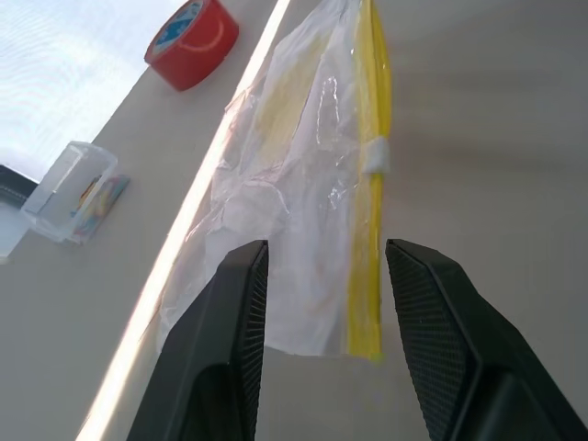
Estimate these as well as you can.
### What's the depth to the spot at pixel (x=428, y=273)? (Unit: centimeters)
7.6 centimeters.

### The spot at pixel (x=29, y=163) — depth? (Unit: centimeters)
72.9 centimeters.

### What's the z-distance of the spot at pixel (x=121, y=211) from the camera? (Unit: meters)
0.367 meters.

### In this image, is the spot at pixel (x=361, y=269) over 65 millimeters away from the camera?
Yep.

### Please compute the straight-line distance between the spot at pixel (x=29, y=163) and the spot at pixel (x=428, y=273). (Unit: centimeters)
87.3 centimeters.

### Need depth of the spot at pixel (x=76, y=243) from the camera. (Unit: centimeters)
38.7 centimeters.

